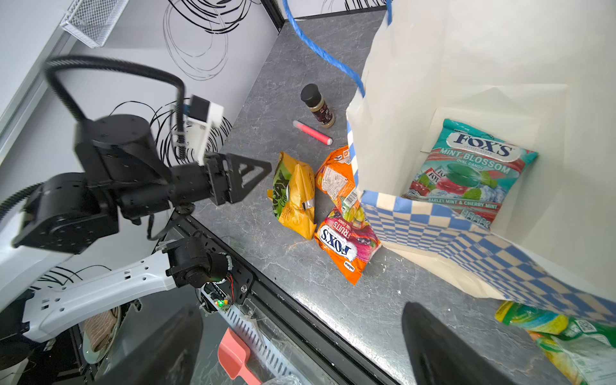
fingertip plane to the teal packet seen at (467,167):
0.260 metres
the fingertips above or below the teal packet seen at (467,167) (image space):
below
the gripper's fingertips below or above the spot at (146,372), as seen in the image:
above
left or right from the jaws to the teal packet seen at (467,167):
right
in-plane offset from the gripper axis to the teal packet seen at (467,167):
right 0.271 metres and down 0.037 metres
